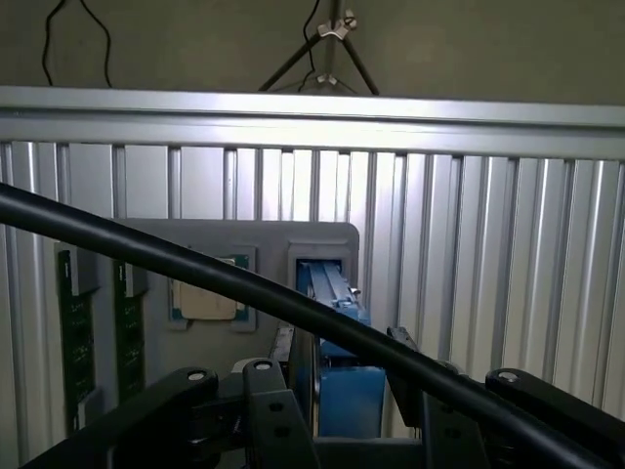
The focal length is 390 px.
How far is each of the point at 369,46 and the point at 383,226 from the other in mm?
1042

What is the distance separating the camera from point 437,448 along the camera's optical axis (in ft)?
0.233

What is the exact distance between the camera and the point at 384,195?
273 mm

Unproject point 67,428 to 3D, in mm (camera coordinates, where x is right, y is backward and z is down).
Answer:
(-162, -252, 126)

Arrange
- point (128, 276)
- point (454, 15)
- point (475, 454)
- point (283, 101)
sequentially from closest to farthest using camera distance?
1. point (475, 454)
2. point (128, 276)
3. point (283, 101)
4. point (454, 15)

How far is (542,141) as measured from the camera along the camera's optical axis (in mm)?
271

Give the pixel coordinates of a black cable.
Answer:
(195, 265)

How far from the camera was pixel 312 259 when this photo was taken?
0.770 ft

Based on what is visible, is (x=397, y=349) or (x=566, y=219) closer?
(x=397, y=349)

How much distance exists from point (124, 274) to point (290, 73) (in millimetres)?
870

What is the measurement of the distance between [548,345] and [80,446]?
1.015ft

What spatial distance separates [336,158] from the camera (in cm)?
27.1

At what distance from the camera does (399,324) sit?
0.279 m

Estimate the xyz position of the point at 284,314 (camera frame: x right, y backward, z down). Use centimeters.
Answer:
(-0.6, -7.8, 1.5)

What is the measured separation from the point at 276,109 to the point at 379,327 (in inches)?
6.75

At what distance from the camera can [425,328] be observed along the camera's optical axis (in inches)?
11.08

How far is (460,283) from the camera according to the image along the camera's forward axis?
279 mm

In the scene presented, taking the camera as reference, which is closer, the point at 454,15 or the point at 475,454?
the point at 475,454
